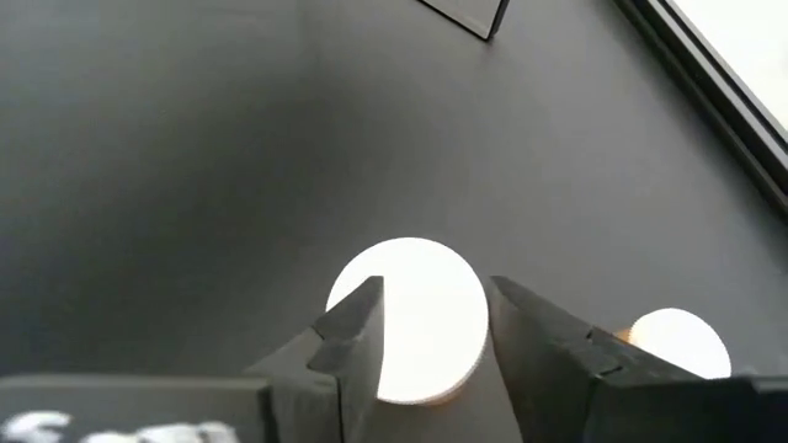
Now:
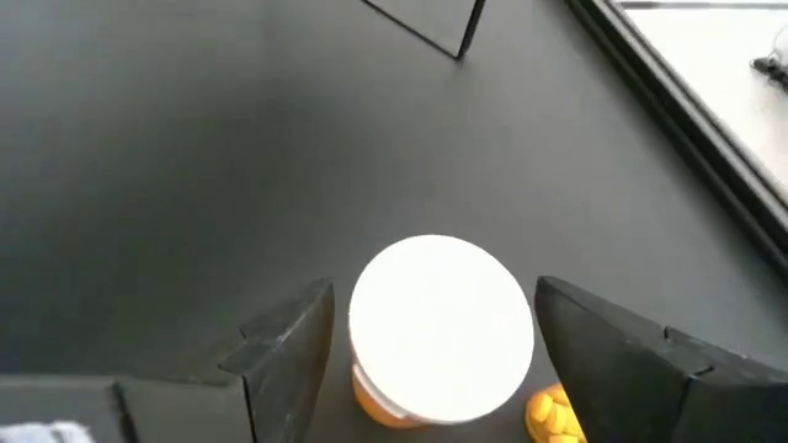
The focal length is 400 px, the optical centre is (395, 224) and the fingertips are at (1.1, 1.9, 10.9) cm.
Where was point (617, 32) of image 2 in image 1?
[651, 6]
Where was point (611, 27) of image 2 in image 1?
[645, 2]
